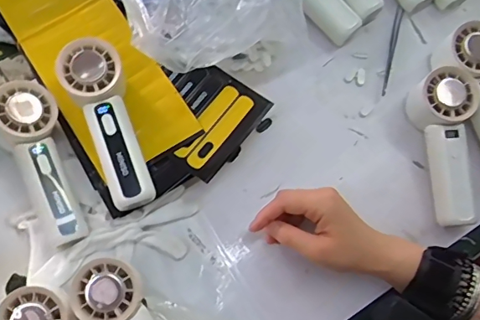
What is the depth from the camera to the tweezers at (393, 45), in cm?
53.3
